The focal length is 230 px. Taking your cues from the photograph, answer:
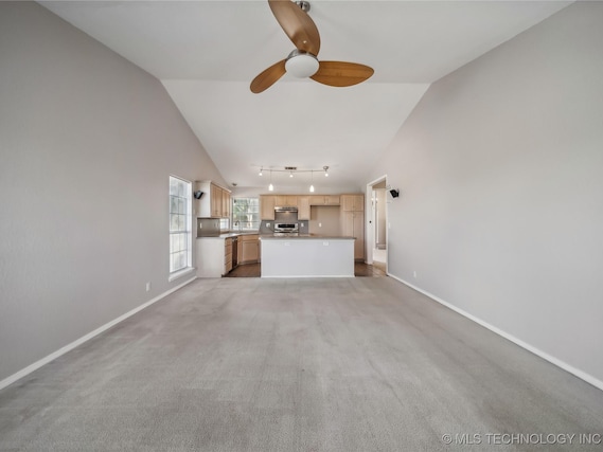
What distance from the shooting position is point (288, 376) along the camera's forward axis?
1.79 meters

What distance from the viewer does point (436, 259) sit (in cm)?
356

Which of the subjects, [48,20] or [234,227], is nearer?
[48,20]

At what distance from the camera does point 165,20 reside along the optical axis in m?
2.21

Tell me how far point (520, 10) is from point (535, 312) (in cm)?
274

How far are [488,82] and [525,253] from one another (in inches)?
76.5

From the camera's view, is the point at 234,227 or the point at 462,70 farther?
the point at 234,227

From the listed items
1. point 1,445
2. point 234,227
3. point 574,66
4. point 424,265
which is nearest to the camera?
point 1,445

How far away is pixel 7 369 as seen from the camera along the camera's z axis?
65.0 inches

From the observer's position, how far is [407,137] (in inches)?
171

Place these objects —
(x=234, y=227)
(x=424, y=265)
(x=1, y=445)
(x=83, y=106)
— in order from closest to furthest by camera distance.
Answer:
(x=1, y=445) < (x=83, y=106) < (x=424, y=265) < (x=234, y=227)

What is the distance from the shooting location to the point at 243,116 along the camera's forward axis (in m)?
4.22

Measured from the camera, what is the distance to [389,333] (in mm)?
2485

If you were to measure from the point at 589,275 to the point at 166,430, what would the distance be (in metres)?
3.16

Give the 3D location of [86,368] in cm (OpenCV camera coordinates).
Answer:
(-178, 118, 185)

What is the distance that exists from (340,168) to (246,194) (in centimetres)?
322

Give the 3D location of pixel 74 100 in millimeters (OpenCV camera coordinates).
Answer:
(-2185, -1213, 2150)

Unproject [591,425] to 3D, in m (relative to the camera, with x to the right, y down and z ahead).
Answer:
(1.74, 1.20, 1.41)

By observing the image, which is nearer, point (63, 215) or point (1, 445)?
point (1, 445)

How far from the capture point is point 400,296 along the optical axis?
3.71 m

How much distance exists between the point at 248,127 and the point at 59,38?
8.93 ft

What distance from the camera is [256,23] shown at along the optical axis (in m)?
2.28

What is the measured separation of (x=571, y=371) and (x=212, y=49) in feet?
15.2
